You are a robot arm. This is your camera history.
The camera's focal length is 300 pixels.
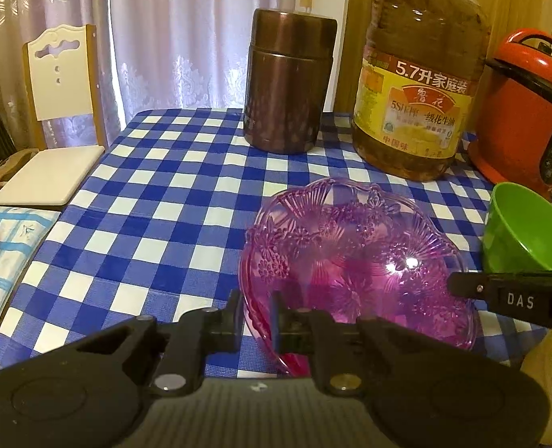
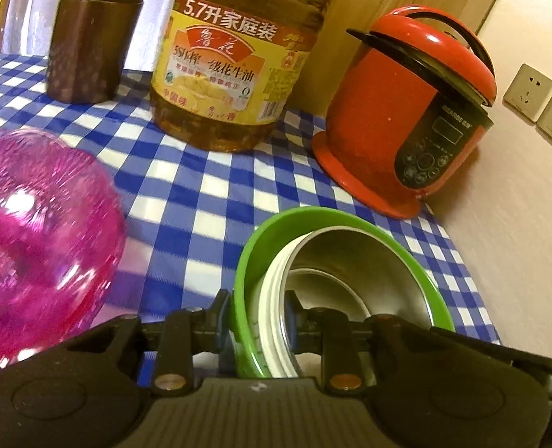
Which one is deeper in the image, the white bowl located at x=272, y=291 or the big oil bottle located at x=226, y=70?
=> the big oil bottle
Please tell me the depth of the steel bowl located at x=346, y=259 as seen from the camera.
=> 18.8 centimetres
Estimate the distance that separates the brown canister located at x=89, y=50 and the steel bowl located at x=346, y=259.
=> 35.4 centimetres
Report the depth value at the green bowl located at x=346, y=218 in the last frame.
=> 19.0 centimetres
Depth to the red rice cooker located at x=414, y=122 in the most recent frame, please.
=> 29.9 centimetres
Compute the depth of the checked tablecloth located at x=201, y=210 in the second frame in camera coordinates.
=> 25.8 centimetres
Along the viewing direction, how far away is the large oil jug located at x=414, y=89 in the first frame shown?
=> 30.0 centimetres
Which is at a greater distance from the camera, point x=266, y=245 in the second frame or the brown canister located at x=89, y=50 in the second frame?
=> the brown canister located at x=89, y=50 in the second frame
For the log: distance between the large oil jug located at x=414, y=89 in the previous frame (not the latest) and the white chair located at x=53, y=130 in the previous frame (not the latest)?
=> 172.8 centimetres
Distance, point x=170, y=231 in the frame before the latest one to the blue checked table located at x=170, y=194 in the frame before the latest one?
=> 6.1 centimetres
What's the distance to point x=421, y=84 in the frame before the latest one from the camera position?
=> 29.1 centimetres
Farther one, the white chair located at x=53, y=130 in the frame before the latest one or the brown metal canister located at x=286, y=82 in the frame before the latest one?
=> the white chair
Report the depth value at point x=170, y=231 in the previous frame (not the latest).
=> 27.6 centimetres
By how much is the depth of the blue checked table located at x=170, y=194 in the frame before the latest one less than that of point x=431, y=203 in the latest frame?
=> 19.0 centimetres
